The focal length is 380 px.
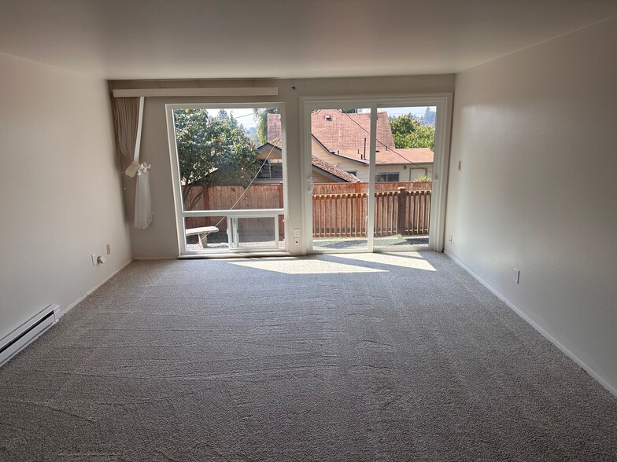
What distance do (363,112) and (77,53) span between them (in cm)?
303

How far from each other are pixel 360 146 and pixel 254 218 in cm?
163

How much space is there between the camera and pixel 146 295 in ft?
12.2

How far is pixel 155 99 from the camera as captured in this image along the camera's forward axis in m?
4.48

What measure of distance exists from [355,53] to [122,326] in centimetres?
286

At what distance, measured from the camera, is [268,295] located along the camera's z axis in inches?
144

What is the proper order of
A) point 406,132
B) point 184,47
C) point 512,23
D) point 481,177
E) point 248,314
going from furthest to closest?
1. point 406,132
2. point 481,177
3. point 248,314
4. point 184,47
5. point 512,23

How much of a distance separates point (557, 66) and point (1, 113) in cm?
387

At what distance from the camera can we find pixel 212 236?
5023 mm

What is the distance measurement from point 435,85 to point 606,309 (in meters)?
3.19

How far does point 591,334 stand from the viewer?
2.37 meters

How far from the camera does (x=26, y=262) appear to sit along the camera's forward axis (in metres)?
2.90

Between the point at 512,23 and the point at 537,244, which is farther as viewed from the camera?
the point at 537,244

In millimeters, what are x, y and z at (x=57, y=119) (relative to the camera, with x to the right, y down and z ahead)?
(-2180, -968, 3344)

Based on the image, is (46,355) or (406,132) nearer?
(46,355)

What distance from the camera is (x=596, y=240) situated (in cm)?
230

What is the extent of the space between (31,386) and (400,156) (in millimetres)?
4217

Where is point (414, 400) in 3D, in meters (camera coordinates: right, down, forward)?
(0.59, 0.95, 2.15)

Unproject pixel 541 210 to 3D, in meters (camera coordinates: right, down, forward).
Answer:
(1.73, -0.15, 2.85)

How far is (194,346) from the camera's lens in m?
2.78

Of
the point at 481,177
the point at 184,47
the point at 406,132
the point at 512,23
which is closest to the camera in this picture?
the point at 512,23

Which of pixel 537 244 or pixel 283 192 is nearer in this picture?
pixel 537 244

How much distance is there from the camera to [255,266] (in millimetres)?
4574
